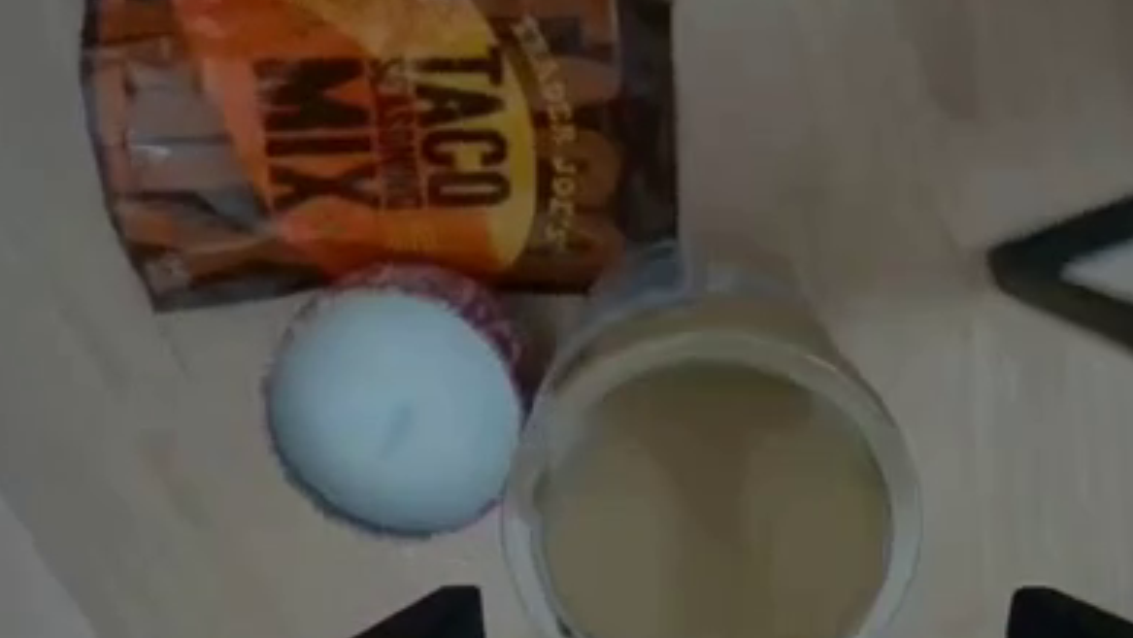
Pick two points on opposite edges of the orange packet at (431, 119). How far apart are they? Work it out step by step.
Physical size ~ 12.6 cm
Edges: (90, 134), (672, 109)
Size in pixels = sqrt((672 - 90)**2 + (134 - 109)**2) = 583 px
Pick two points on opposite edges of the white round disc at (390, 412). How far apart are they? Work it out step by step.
Physical size ~ 6.2 cm
Edges: (362, 529), (427, 266)
Size in pixels = sqrt((427 - 362)**2 + (529 - 266)**2) = 271 px
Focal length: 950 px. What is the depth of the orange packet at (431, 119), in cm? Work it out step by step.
Distance = focal length * physical size / size in pixels = 950 * 12.6 / 583 = 20.5 cm
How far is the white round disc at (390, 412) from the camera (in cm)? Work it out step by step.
Distance = focal length * physical size / size in pixels = 950 * 6.2 / 271 = 21.7 cm
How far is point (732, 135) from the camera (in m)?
0.218
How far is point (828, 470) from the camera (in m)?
0.130
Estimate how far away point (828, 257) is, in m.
0.227
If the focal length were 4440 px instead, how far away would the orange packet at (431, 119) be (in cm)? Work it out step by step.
Distance = focal length * physical size / size in pixels = 4440 * 12.6 / 583 = 96.0 cm
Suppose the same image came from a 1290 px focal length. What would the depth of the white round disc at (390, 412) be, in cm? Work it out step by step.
Distance = focal length * physical size / size in pixels = 1290 * 6.2 / 271 = 29.5 cm
